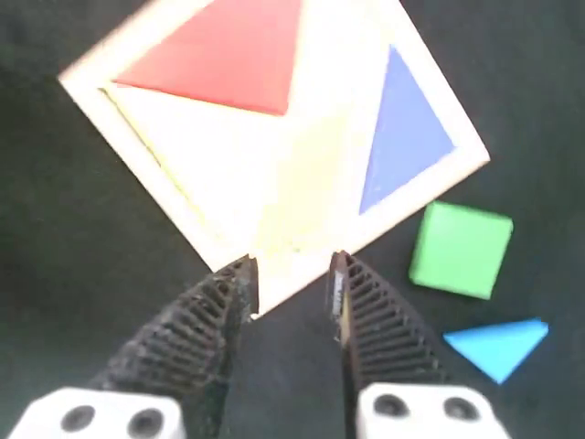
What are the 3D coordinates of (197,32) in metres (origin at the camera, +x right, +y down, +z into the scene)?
(-0.034, -0.068, 0.157)

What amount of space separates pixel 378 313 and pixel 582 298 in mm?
155

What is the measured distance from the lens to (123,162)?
0.548 feet

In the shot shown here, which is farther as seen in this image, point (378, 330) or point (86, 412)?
point (378, 330)

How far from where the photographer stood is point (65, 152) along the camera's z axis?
16.4 cm

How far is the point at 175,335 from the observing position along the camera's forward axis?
0.297 ft

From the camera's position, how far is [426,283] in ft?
0.59

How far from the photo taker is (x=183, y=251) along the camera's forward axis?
176mm

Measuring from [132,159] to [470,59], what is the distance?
14.3cm

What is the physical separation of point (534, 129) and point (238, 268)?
14.5cm

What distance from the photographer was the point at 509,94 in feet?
0.58

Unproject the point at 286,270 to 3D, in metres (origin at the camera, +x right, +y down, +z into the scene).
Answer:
(0.000, 0.024, 0.177)

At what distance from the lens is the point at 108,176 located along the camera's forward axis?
0.550 feet

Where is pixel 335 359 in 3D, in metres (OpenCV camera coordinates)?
(0.022, 0.068, 0.192)

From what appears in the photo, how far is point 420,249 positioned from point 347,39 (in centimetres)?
9.2

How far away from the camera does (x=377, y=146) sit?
170 mm

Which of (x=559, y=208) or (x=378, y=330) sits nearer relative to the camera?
(x=378, y=330)

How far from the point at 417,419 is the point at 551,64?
6.66 inches

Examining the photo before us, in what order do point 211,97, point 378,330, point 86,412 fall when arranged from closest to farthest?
point 86,412 → point 378,330 → point 211,97

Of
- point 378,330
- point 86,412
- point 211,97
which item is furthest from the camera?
point 211,97

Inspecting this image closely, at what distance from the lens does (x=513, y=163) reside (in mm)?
182

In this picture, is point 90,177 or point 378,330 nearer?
point 378,330

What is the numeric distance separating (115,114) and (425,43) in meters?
0.13
